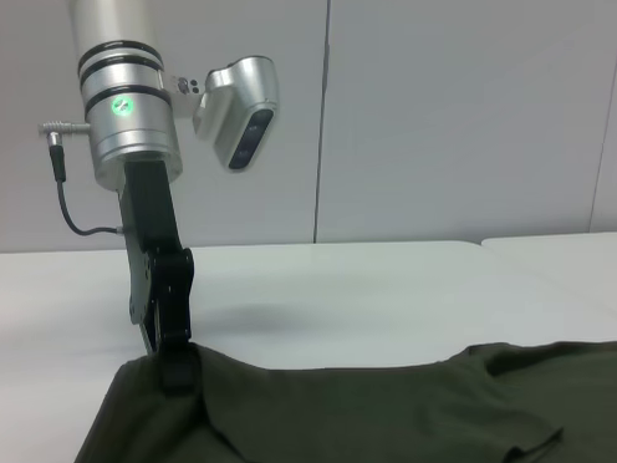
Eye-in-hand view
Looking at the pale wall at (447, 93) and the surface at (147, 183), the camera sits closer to the surface at (147, 183).
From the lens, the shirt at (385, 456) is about 43 cm away.
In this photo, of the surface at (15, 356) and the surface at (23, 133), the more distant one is the surface at (23, 133).
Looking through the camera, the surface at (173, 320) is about 49 cm away.
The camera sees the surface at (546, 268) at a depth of 85 cm.
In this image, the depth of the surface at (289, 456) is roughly 42 cm.
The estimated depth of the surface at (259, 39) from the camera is 82 cm.
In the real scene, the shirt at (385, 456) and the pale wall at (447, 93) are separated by 57 cm, point to point.
